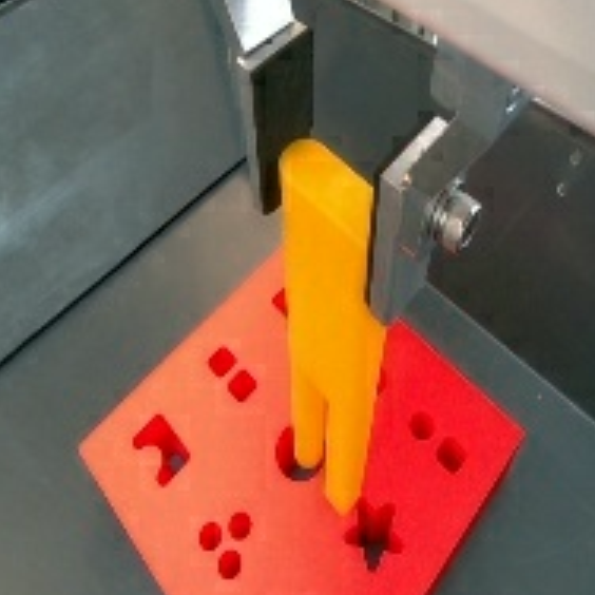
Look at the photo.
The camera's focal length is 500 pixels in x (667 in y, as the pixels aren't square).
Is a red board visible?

yes

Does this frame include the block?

yes

